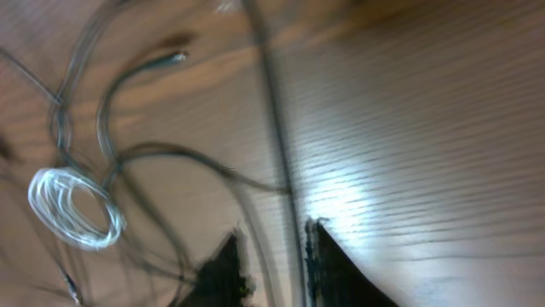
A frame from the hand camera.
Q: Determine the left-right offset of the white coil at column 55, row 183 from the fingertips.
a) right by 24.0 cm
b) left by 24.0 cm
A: b)
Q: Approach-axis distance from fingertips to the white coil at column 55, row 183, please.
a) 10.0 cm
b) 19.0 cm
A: b)
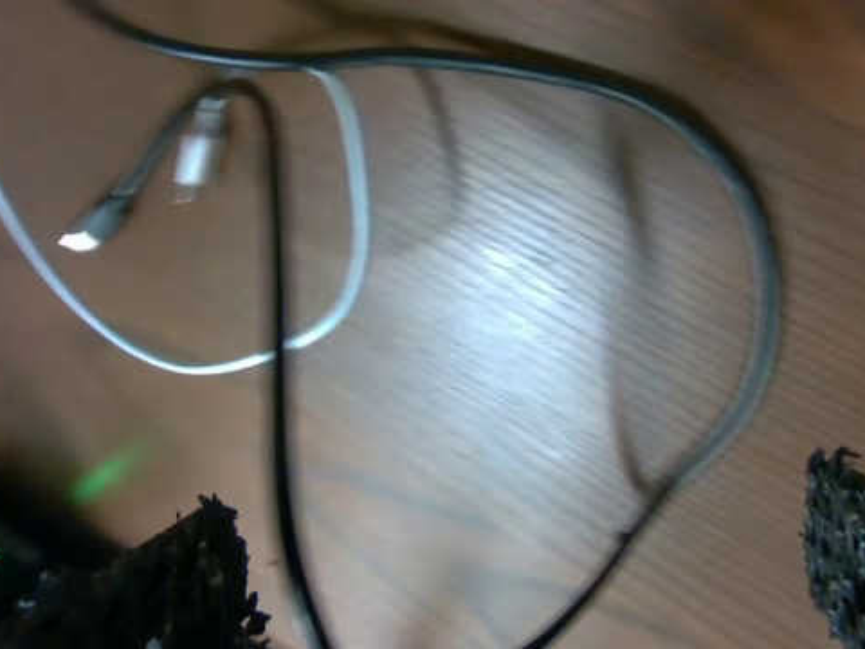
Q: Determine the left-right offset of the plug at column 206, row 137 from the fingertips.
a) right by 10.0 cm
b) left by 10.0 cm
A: b)
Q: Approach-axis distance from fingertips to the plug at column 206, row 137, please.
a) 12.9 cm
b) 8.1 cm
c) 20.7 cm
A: a)
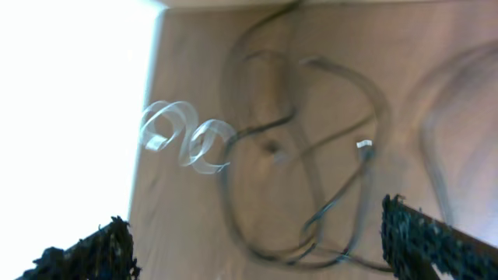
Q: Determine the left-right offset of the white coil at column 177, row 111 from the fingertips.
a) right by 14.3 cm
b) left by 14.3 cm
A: b)
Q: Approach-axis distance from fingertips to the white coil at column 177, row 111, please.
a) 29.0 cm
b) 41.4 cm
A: b)
